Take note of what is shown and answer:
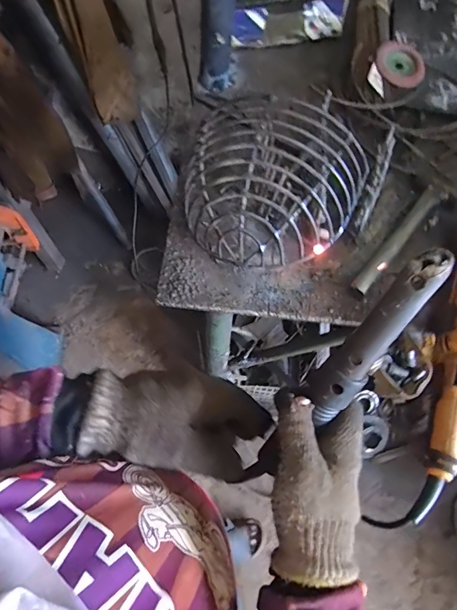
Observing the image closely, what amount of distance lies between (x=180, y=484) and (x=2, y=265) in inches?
38.77

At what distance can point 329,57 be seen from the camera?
0.744 m

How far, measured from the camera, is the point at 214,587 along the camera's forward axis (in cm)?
31.1

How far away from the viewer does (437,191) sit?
1.936ft

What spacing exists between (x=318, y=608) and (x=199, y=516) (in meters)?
0.113

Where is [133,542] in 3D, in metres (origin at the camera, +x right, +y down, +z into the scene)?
(-0.064, 0.160, 0.273)

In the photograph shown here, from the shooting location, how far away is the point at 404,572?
1.128 meters

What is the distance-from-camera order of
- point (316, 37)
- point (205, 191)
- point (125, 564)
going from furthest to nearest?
point (316, 37), point (205, 191), point (125, 564)

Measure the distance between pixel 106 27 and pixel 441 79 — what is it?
0.817 metres

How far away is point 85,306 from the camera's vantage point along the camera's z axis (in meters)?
1.505

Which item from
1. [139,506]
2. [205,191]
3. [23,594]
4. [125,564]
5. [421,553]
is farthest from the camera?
[421,553]

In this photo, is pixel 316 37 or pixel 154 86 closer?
pixel 316 37

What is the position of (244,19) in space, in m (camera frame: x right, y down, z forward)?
(0.028, -0.484, 0.688)

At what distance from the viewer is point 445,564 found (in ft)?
3.713

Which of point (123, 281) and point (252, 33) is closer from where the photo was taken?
point (252, 33)

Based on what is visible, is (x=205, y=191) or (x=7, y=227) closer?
(x=205, y=191)

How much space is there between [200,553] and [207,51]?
0.674 m

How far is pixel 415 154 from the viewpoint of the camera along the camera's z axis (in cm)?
63.2

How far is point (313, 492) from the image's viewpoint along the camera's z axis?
294mm

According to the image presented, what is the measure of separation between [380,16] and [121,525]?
0.905 metres

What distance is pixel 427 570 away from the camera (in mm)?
1128

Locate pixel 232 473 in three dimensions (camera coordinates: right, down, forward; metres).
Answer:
(0.004, 0.141, 0.340)

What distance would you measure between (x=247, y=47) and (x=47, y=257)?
109.7 cm
